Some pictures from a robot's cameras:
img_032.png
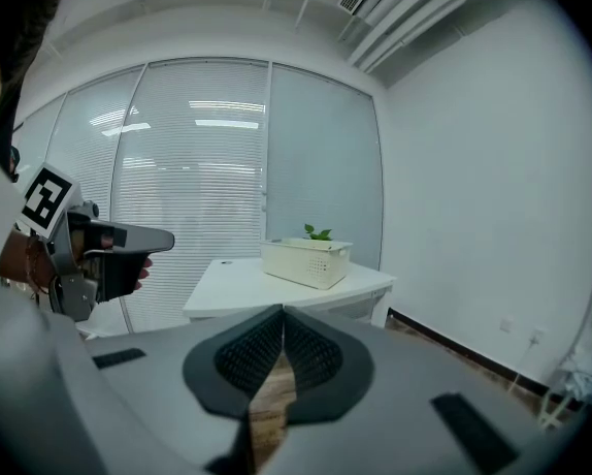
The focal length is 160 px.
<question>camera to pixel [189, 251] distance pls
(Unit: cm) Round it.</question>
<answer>Roughly 85 centimeters.</answer>
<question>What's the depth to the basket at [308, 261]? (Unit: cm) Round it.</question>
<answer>Roughly 54 centimeters.</answer>
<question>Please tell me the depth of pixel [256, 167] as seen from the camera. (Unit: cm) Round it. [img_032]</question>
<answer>Roughly 95 centimeters.</answer>
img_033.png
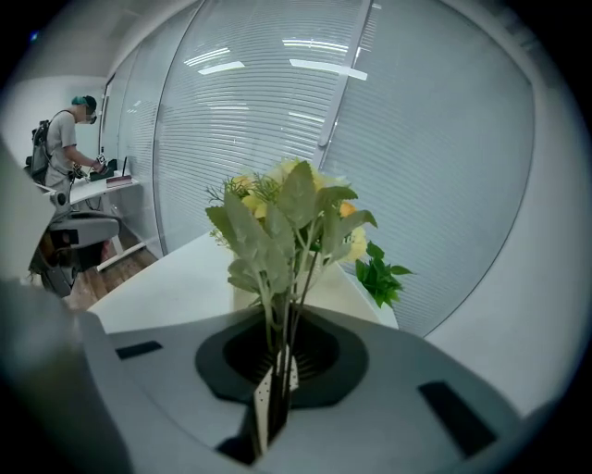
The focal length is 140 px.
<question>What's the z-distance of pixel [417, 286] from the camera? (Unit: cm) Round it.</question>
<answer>Roughly 51 centimeters.</answer>
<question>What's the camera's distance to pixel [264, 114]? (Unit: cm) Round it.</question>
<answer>Roughly 43 centimeters.</answer>
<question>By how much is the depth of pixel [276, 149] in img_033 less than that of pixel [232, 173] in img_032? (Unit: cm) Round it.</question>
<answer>42 centimeters.</answer>
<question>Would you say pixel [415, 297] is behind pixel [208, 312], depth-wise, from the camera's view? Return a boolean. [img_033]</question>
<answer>True</answer>
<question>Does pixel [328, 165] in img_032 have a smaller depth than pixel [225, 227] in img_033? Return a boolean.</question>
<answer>False</answer>
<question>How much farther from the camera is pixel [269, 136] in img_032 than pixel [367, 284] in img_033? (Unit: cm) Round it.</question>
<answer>59 centimeters.</answer>
